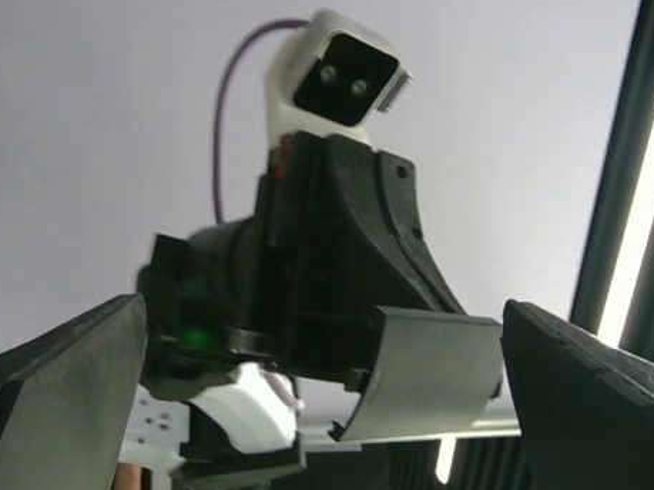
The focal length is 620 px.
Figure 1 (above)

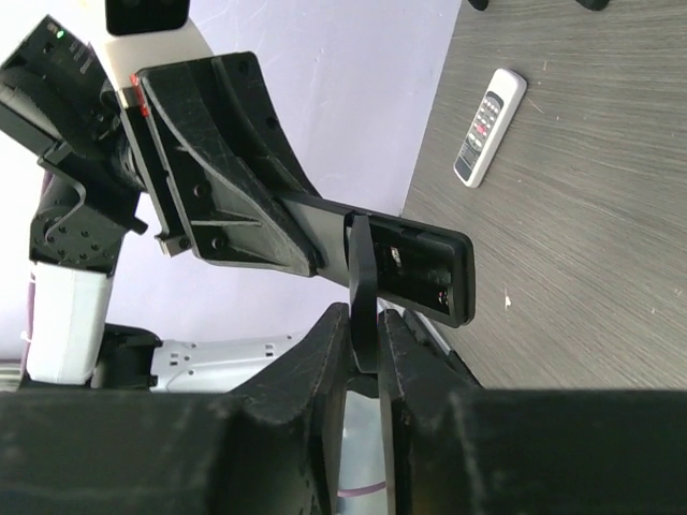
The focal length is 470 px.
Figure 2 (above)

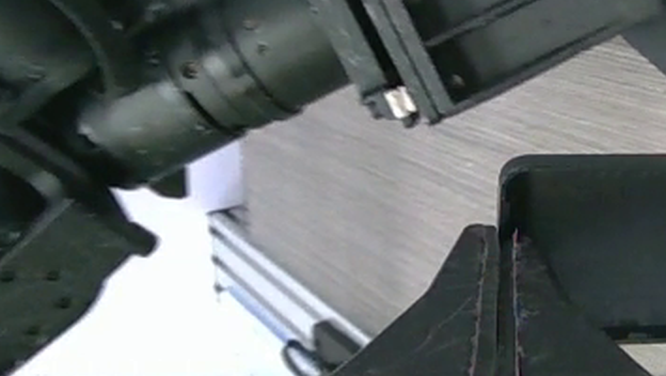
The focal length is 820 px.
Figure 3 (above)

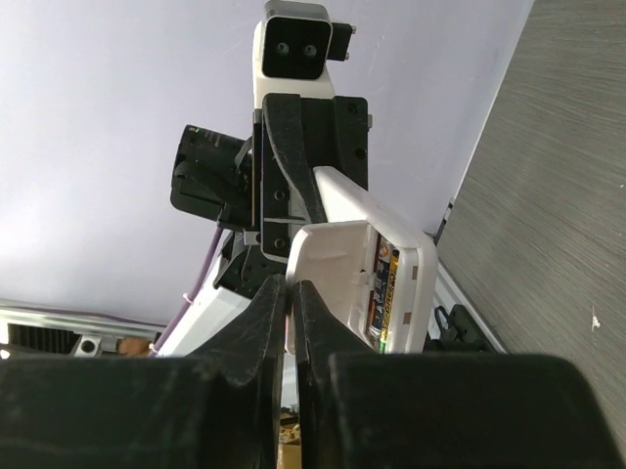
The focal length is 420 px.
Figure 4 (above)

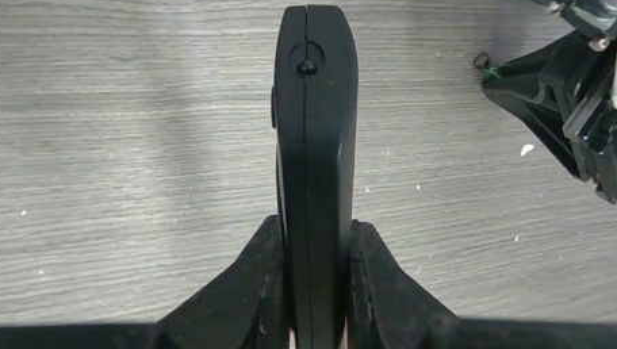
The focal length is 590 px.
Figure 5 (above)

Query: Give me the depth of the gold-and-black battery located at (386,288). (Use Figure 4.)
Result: The distance from the camera to the gold-and-black battery located at (386,288) is 144 millimetres.
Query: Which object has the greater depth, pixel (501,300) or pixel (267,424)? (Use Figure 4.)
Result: Of the two, pixel (501,300) and pixel (267,424), the farther is pixel (501,300).
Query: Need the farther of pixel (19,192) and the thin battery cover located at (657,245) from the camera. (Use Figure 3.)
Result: Depth comparison of pixel (19,192) and the thin battery cover located at (657,245): the farther is pixel (19,192).
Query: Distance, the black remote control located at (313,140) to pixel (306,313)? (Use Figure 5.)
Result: Going straight from the black remote control located at (313,140) to pixel (306,313) covers 37 millimetres.
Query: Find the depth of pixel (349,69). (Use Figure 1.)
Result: In camera coordinates, pixel (349,69) has a depth of 277 millimetres.
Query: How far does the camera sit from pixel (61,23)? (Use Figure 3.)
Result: The camera depth at pixel (61,23) is 269 millimetres.
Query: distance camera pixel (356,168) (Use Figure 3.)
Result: From the look of it, pixel (356,168) is 525 millimetres from the camera.
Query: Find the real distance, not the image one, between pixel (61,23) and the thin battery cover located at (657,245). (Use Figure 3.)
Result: The distance separating pixel (61,23) and the thin battery cover located at (657,245) is roughly 200 millimetres.
